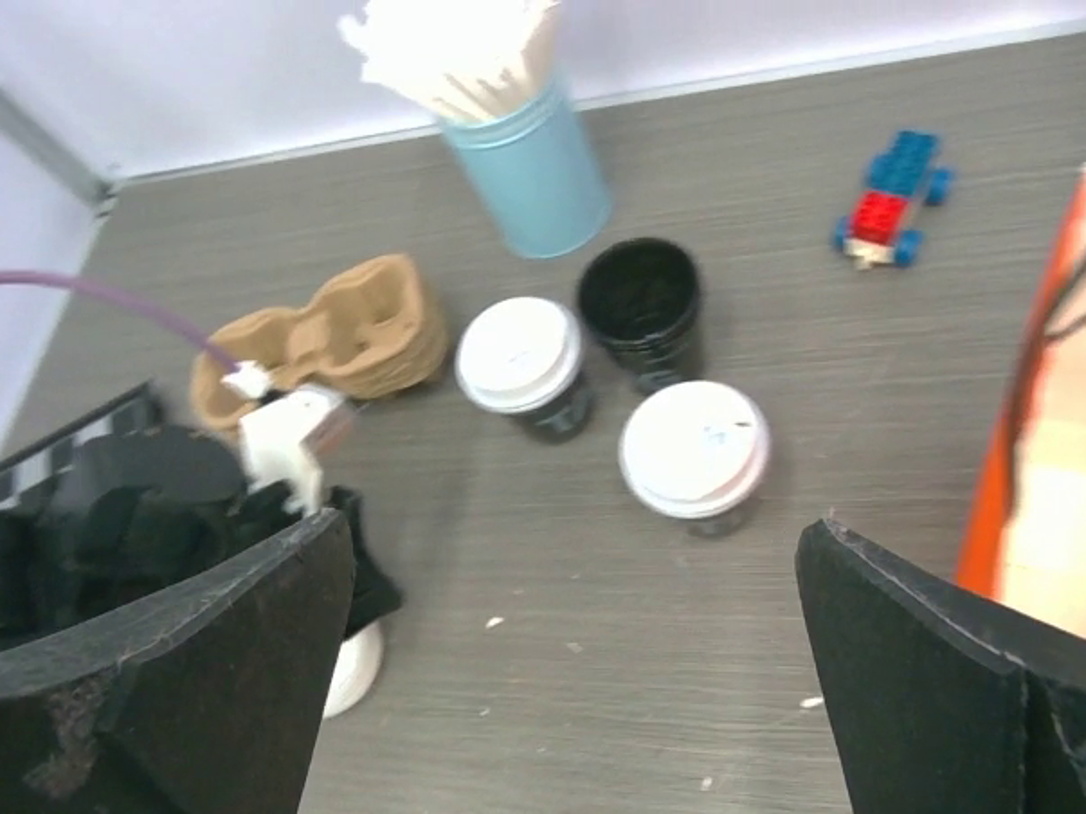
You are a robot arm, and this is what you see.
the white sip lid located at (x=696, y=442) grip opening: 9.1 cm
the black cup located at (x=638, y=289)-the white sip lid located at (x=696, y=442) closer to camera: the white sip lid
